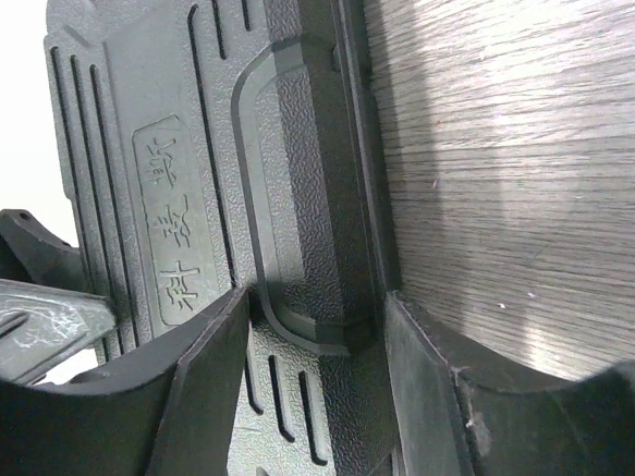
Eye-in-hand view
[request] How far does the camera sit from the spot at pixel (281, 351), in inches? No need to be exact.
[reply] The depth is 5 inches.
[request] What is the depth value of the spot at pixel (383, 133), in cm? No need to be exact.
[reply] Maybe 18 centimetres.
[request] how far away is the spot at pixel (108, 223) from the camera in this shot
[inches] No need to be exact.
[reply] Estimated at 8 inches.
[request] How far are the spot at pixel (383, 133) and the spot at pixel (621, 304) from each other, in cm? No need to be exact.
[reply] ~11 centimetres
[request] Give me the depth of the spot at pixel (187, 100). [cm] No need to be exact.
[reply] The spot at pixel (187, 100) sits about 15 centimetres away.
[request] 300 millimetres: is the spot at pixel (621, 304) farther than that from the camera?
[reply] No
